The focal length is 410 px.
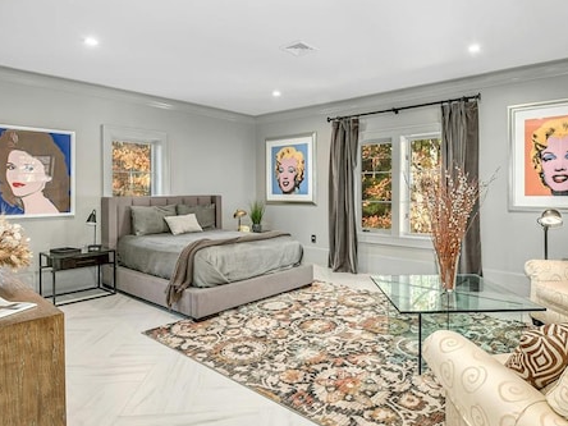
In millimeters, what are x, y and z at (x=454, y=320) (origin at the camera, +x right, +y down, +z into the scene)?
(1561, 981, 3570)

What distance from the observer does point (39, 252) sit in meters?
5.01

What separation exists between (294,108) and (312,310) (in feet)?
12.0

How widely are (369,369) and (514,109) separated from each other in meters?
3.50

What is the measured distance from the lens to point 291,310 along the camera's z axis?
13.8 ft

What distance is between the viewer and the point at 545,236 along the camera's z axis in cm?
385

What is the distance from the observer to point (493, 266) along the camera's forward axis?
4697 mm

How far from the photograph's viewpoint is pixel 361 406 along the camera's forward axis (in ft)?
7.56

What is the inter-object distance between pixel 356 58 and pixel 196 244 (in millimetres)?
2502

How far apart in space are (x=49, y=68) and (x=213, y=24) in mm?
2304

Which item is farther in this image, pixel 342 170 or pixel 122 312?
pixel 342 170

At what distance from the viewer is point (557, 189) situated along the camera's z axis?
4.20 m

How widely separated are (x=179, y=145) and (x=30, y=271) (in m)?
2.61

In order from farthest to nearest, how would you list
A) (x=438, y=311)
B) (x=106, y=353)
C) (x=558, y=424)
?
(x=106, y=353) → (x=438, y=311) → (x=558, y=424)

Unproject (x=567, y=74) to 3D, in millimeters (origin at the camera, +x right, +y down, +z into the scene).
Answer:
(2988, -1456, 4115)

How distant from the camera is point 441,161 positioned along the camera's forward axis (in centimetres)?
504

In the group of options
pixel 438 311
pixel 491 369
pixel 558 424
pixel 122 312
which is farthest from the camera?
pixel 122 312

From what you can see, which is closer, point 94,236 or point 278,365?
point 278,365

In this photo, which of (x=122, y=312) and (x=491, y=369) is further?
(x=122, y=312)

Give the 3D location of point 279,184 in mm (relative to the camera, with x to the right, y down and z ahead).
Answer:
(-57, -480, 7140)

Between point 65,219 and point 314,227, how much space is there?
3.46m

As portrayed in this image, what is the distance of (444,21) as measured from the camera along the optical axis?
10.6 feet

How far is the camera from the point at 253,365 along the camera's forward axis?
2922 millimetres
